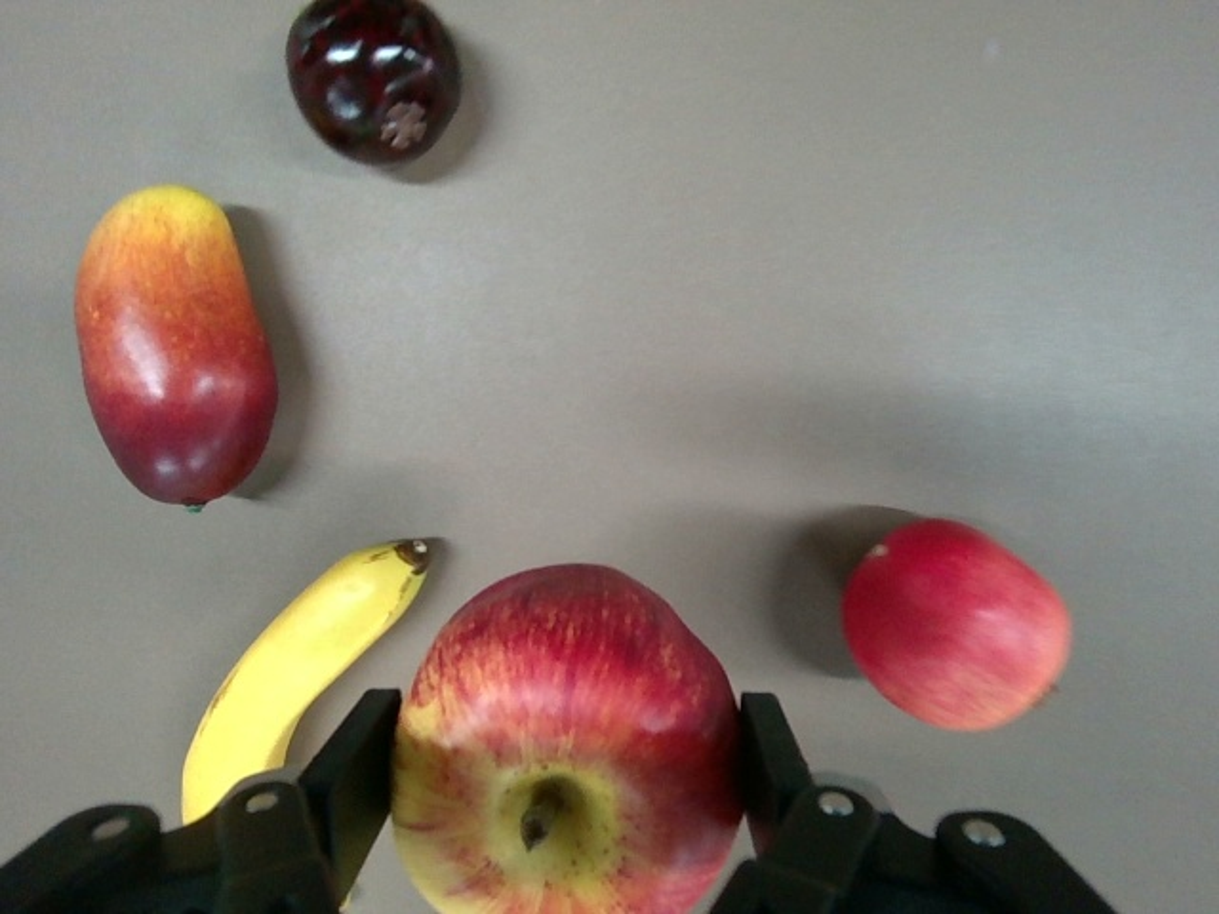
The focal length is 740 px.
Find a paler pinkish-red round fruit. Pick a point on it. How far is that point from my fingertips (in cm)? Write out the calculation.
Where the fingertips would meet: pixel (569, 744), depth: about 16.4 cm
Paler pinkish-red round fruit: pixel (955, 623), depth: about 25.5 cm
Ahead = object depth - fingertip depth = 25.5 - 16.4 = 9.1 cm
Right of the fingertips: about 12.8 cm
Down from the fingertips: about -0.7 cm
Distance = sqrt(ahead^2 + right^2 + down^2) = sqrt(9.1^2 + 12.8^2 + (-0.7)^2) = 15.7 cm
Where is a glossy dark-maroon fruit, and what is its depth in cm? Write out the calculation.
Pixel: (374, 75)
Edge pixels: (290, 82), (459, 82)
Size in pixels = 459 - 290 = 169 px
Real size: about 5.8 cm
Depth = focal length * real size / size in pixels = 740 * 5.8 / 169 = 25.4 cm
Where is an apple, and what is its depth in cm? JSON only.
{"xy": [564, 745], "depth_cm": 12.7}
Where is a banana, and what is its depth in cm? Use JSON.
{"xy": [303, 669], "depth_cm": 30.3}
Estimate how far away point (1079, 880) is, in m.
0.09
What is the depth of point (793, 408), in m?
0.31
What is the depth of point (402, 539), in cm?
33.0
